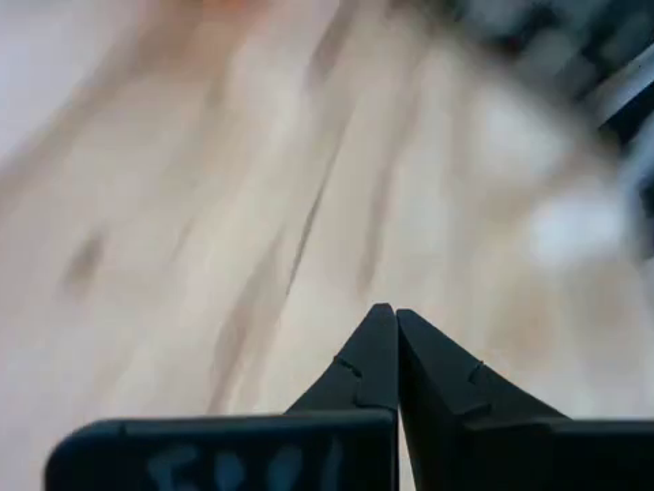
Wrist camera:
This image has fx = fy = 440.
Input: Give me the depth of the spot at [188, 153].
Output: The distance between the lens and the spot at [188, 153] is 24.8 cm.
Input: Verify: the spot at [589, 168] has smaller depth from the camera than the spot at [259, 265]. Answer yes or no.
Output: no
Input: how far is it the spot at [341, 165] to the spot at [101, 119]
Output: The segment joining the spot at [341, 165] and the spot at [101, 119] has a length of 14.6 cm.
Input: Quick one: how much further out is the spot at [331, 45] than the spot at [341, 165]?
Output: The camera's distance to the spot at [331, 45] is greater than its distance to the spot at [341, 165] by 9.6 cm.
